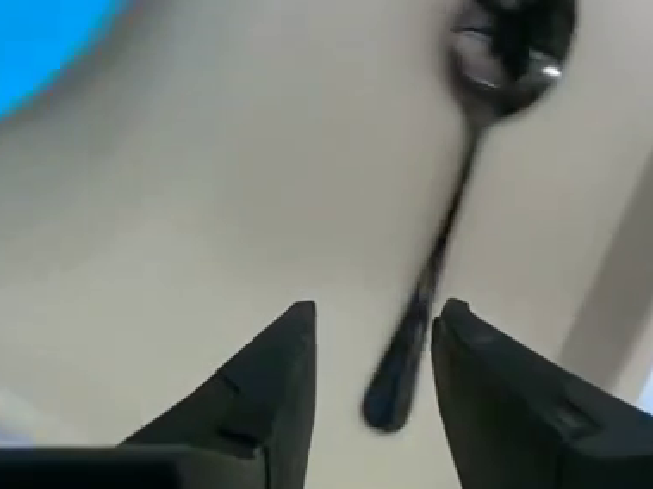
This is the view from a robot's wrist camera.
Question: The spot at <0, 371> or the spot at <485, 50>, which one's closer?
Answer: the spot at <485, 50>

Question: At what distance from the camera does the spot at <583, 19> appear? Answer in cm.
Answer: approximately 18 cm

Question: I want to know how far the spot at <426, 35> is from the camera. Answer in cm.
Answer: approximately 19 cm

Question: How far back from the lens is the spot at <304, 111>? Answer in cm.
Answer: approximately 20 cm

